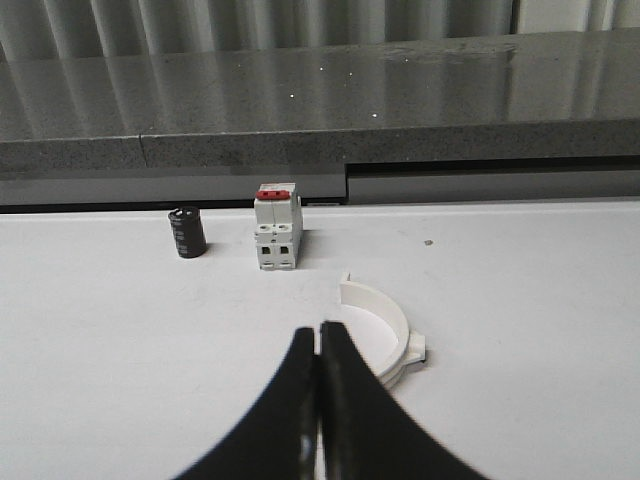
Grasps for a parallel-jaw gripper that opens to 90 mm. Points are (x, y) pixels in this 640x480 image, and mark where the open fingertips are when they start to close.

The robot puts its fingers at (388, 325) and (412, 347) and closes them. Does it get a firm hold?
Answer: No

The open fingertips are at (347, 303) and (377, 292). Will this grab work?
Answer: No

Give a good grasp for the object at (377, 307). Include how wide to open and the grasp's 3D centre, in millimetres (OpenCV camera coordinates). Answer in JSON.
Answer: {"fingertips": [[378, 330], [414, 322]], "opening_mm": 29, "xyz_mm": [62, 76, 381]}

